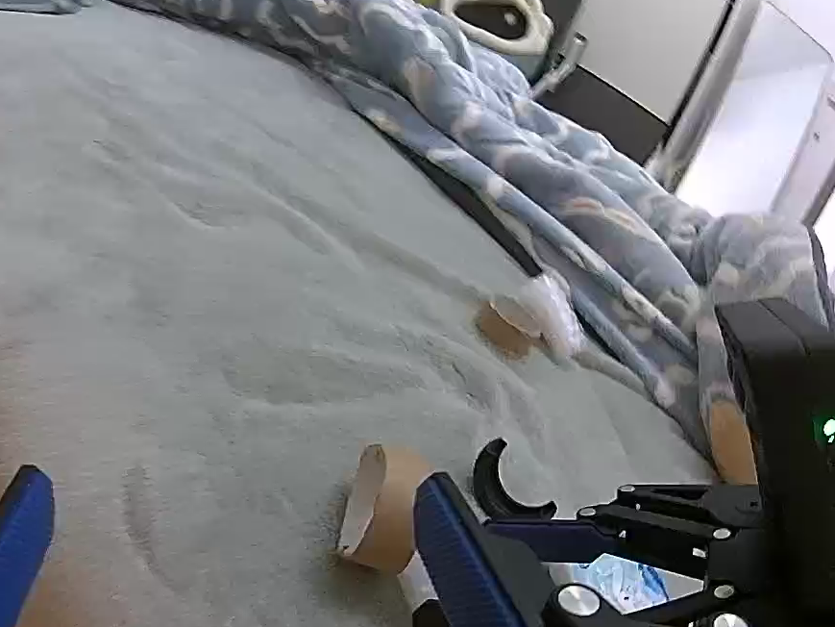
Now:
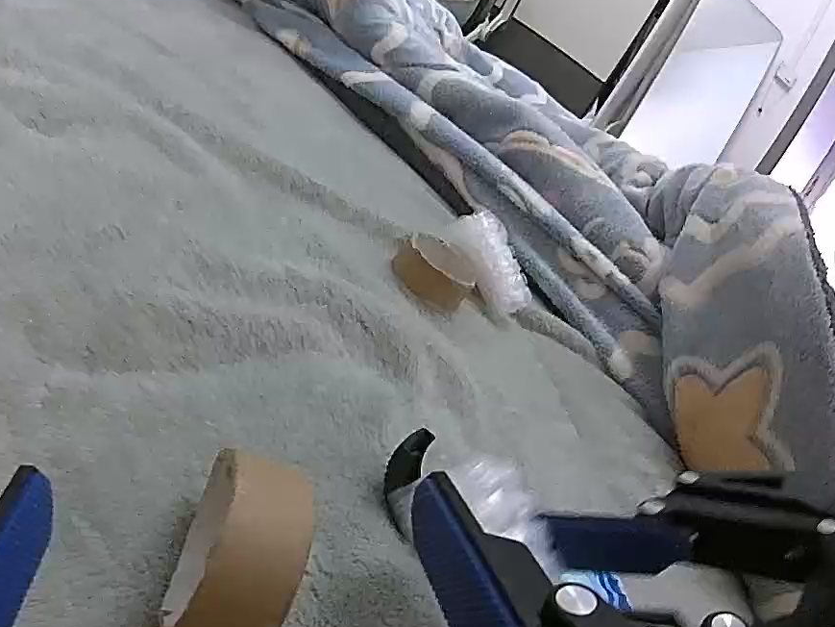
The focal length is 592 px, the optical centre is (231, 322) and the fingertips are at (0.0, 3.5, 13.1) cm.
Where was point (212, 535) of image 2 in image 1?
[373, 495]
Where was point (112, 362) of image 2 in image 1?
[286, 395]
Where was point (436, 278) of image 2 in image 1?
[510, 330]
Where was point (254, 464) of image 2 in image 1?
[395, 452]
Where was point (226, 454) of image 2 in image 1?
[372, 448]
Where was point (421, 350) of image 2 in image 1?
[499, 386]
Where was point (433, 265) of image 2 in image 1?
[507, 321]
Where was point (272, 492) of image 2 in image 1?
[408, 469]
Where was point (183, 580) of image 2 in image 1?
[351, 529]
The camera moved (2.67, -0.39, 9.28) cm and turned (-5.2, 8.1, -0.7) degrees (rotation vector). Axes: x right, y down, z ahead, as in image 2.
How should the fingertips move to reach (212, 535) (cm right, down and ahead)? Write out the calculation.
Same point in image 1: (373, 495)
Lens distortion: small
Corrected for the turn = (373, 495) rotated by (5.2, -8.1, 0.7) degrees = (283, 436)
Disparity in y = 436 - 535 = -99 px
Pixels from centre = 436 - 322 = 114 px
Depth = (focal length * move down - pixels from centre * move ahead) / disparity = (592 * (-0.39) - 114 * 9.28) / (-99) = (-230.88 - 1057.92) / (-99) = -1288.8 / (-99) = 13.0 cm
Right of the camera ≈ -0.4 cm
Down from the camera ≈ 4.9 cm
From the fingertips = (right, down, depth) - fingertips = (-0.4, 4.9, 13.0) - (0.0, 3.5, 13.1) = (-0.4, 1.4, -0.1) cm
If I closed now, would that point be between the fingertips? maybe
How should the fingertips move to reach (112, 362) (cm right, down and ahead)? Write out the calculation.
Same point in image 1: (286, 395)
Lens distortion: small
Corrected for the turn = (286, 395) rotated by (5.2, -8.1, 0.7) degrees = (201, 341)
Disparity in x = 201 - 112 = 89 px
Pixels from centre = 201 - 231 = -30 px
Depth = (focal length * move right - pixels from centre * move ahead) / disparity = (592 * 2.67 - (-30) * 9.28) / 89 = (1580.64 - (-278.4)) / 89 = 1859.04 / 89 = 20.9 cm
Right of the camera = (x - centre x) * depth / focal length = (112 - 231) * 20.9 / 592 = -4.2 cm
Down from the camera = (y - centre y) * depth / focal length = (362 - 322) * 20.9 / 592 = 1.4 cm
From the fingertips = (right, down, depth) - fingertips = (-4.2, 1.4, 20.9) - (0.0, 3.5, 13.1) = (-4.2, -2.1, 7.8) cm
If I closed now, would that point be between the fingertips? no
